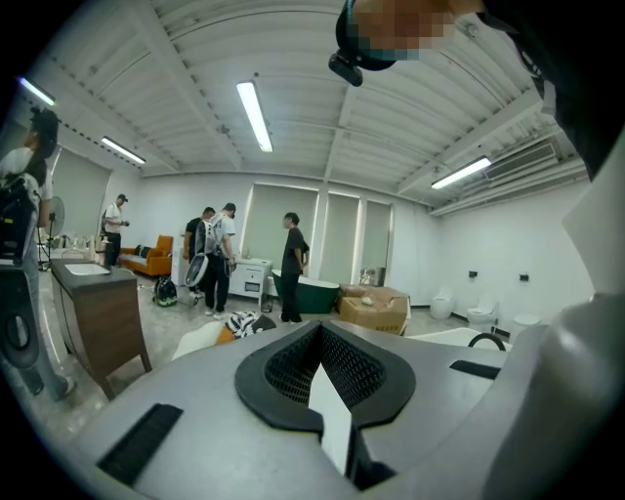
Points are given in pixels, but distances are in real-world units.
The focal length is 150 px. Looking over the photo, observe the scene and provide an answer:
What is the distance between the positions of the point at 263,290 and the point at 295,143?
99.49 inches

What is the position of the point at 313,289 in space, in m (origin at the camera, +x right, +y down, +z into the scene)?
(-0.024, 0.650, 2.325)

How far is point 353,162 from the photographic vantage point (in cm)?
242.8

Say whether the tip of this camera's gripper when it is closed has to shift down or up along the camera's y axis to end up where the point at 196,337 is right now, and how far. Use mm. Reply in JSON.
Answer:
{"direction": "down", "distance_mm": 599}

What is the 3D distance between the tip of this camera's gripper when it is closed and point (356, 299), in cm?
213.9

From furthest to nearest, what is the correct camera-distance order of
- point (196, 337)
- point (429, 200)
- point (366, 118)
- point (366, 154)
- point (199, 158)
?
point (429, 200)
point (199, 158)
point (366, 154)
point (366, 118)
point (196, 337)

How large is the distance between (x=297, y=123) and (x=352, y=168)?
1492 millimetres

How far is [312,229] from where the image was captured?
3.053 metres

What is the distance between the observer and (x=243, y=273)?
235.2 centimetres

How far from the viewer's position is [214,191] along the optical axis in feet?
9.347

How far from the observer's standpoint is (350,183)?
2.839 metres

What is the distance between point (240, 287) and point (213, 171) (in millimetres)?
2626

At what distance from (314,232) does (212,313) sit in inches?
90.00

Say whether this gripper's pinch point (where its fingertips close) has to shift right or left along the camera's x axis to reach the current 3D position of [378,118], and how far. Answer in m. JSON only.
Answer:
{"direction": "right", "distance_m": 0.770}

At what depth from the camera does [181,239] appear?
2.499 m

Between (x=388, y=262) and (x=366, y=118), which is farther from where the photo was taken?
(x=388, y=262)

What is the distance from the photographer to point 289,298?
181.0 centimetres

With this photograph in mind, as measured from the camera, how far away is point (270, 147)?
1835 mm

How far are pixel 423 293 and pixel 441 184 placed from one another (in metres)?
2.511

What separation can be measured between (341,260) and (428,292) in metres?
2.399

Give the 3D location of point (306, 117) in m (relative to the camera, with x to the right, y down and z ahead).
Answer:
(-0.122, -1.727, 1.552)

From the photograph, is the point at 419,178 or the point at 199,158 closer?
the point at 419,178

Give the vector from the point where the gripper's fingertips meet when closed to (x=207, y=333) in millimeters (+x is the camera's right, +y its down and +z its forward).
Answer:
(-837, 596, 785)

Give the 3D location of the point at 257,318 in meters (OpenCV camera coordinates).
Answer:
(-0.377, 0.452, 0.869)

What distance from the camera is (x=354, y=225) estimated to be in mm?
3129

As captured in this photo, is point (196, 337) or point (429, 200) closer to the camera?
point (196, 337)

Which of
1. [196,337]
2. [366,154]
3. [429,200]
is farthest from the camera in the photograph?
[429,200]
